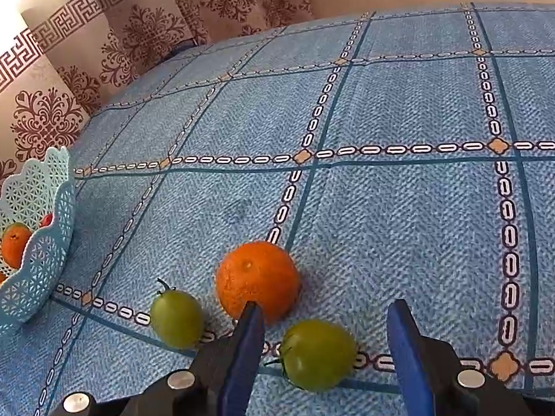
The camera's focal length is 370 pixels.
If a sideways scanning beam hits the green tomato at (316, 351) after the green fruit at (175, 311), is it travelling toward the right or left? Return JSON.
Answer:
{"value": "right"}
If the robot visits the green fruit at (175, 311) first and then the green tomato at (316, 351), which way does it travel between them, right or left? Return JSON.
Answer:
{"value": "right"}
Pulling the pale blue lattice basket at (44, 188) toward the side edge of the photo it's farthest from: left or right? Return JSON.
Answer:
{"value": "right"}
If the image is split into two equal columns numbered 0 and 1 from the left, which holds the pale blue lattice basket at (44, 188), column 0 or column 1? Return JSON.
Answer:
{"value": "column 0"}
